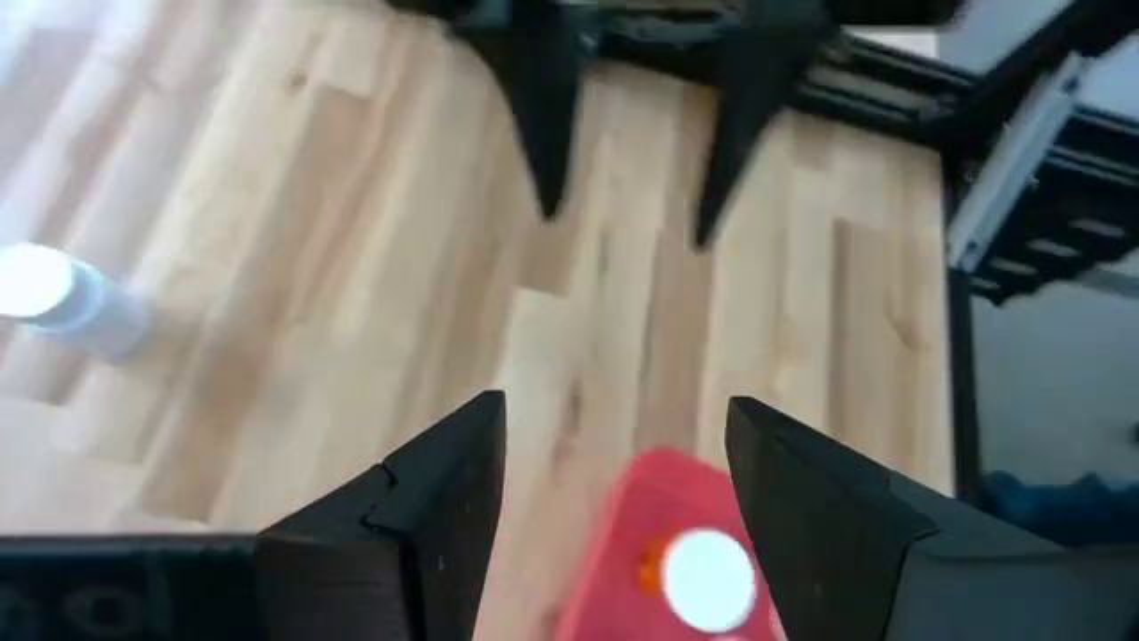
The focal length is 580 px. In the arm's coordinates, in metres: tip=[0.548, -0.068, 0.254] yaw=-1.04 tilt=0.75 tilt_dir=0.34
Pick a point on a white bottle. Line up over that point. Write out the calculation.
White bottle: pixel (61, 296)
Where the gripper would land: (520, 517)
Gap right in the image ≈ -0.221 m
Gap up in the image ≈ 0.089 m
Image right, in the arm's axes = (cos(yaw), sin(yaw)) = (cos(-1.04), sin(-1.04)) = (0.506, -0.862)
Image up, in the arm's axes = (-sin(yaw), cos(yaw)) = (0.862, 0.506)
Move = gap right × image right + gap up × image up = -0.221 × (0.506, -0.862) + 0.089 × (0.862, 0.506) = (-0.035, 0.236) m
Goal = tip + move = (0.548, -0.068) + (-0.035, 0.236) = (0.513, 0.168) m
Distance to move = √((-0.035)² + 0.236²) = 0.239 m
Lined up already (within 0.02 m)? 0.239 ≥ 0.02, so no
